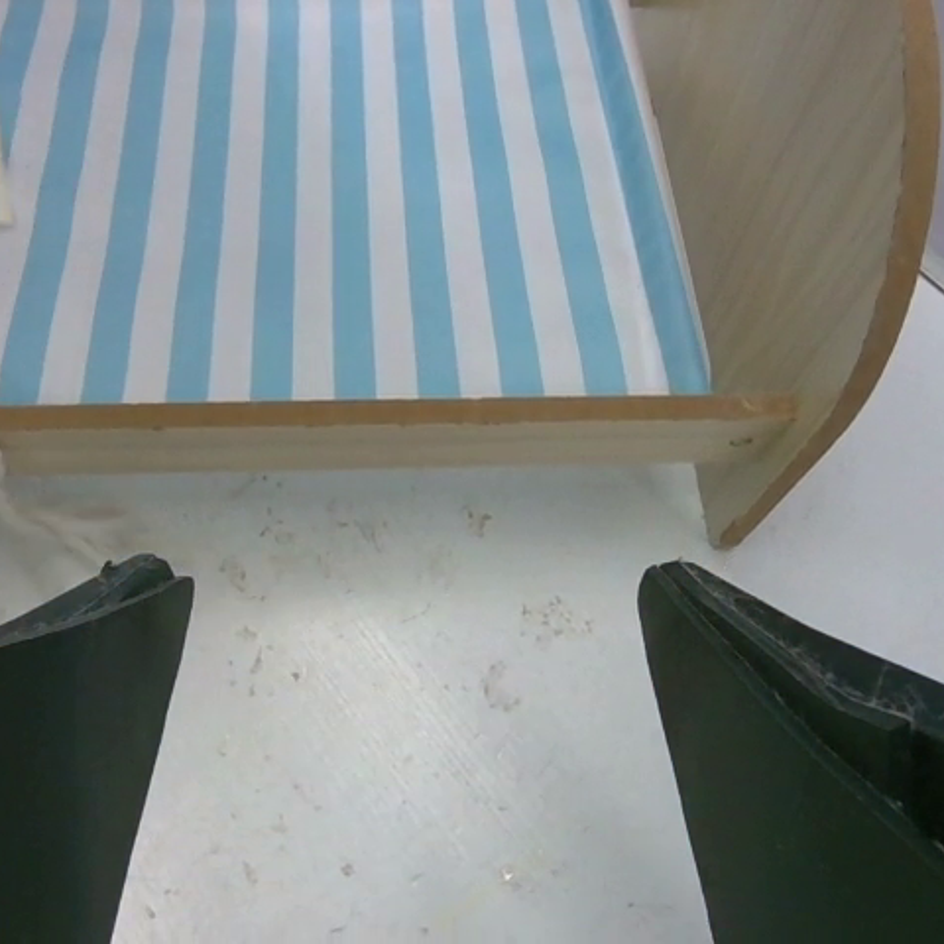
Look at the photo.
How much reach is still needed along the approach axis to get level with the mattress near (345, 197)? 33.8 centimeters.
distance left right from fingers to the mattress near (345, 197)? 4.2 centimeters to the left.
